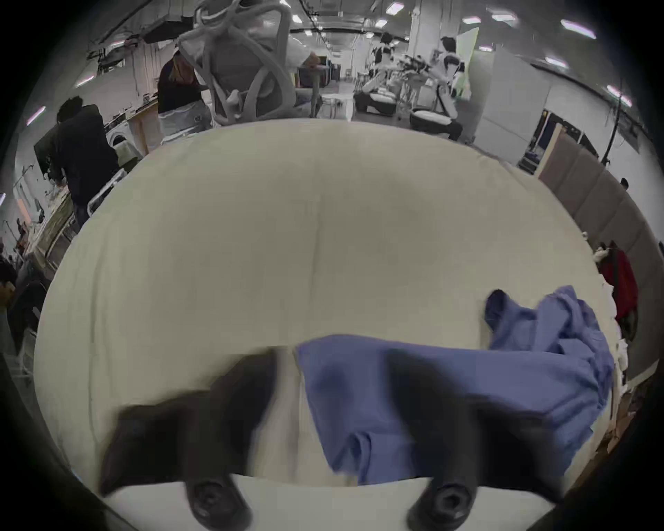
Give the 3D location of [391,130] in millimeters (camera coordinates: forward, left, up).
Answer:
(552, -202, 464)

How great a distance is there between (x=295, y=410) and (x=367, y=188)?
1.029 ft

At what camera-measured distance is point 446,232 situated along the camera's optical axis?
0.843ft

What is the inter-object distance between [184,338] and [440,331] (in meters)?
0.258

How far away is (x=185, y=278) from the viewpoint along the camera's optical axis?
19.5cm

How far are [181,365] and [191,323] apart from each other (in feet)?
0.148

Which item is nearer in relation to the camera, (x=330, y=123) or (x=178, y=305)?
(x=178, y=305)

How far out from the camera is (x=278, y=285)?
19.7 cm

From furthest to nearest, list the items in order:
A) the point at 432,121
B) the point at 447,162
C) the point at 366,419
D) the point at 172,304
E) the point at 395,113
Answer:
the point at 395,113 → the point at 432,121 → the point at 447,162 → the point at 172,304 → the point at 366,419

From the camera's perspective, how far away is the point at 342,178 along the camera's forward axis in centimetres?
32.4

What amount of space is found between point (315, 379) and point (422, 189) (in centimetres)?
34.4

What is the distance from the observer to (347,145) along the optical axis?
42.5 cm

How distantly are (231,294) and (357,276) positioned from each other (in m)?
0.134

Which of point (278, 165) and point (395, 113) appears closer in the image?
point (278, 165)

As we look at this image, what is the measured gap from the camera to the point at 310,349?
0.143 meters

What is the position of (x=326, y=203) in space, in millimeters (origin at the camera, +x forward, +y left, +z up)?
(278, 9, 91)

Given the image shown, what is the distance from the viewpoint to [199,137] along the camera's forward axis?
1.745 feet

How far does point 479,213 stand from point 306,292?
0.344 meters

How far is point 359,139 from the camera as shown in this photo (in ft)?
1.514

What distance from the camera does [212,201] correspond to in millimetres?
280

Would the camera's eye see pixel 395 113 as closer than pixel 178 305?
No

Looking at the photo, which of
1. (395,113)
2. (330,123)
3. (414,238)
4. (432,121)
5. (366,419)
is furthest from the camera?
(395,113)

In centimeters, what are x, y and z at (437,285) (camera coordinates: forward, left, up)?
(20.3, -11.9, -2.2)
